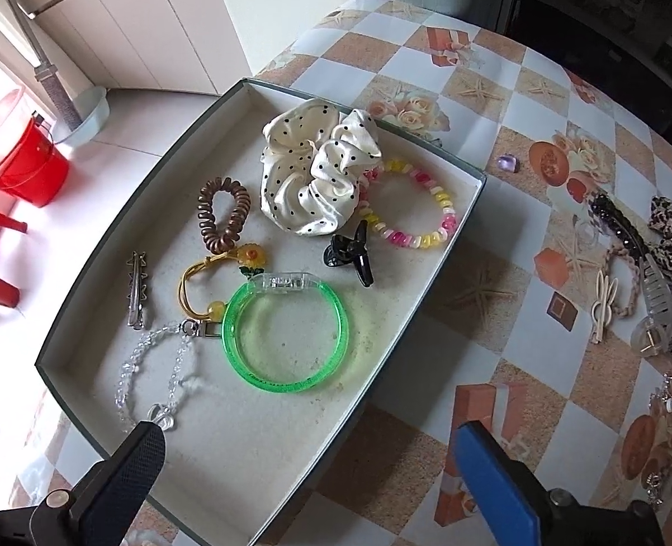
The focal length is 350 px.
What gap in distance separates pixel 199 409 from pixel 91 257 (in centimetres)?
13.9

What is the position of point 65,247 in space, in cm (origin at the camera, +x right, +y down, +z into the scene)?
(-96.8, -13.5, 96.6)

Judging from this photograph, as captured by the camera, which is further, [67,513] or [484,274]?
[484,274]

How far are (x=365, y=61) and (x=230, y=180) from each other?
19.6 centimetres

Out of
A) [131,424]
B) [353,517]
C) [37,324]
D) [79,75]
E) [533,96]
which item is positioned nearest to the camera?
[353,517]

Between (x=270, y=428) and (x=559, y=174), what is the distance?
0.309 meters

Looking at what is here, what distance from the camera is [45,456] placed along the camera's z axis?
19.1 cm

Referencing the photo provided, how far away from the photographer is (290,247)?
23.2cm

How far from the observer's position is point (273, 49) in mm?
572

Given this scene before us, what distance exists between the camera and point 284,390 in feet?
0.626

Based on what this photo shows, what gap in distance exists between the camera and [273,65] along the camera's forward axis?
1.043 ft

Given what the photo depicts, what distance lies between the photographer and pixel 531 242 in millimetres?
229

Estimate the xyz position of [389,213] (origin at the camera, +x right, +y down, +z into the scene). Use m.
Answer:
(0.037, -0.042, 0.237)

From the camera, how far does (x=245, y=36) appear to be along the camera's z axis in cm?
55.7

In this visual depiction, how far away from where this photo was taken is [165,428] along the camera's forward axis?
19.4cm

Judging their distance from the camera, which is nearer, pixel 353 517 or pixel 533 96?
pixel 353 517

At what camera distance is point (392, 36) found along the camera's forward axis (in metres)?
0.324

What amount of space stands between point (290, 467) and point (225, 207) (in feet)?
0.617

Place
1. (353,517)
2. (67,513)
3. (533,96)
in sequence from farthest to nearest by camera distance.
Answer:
(533,96) → (353,517) → (67,513)

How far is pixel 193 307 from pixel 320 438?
0.123 metres

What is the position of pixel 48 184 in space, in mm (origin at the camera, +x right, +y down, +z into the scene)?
(-1136, -422, 1002)

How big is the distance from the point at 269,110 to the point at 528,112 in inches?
9.68
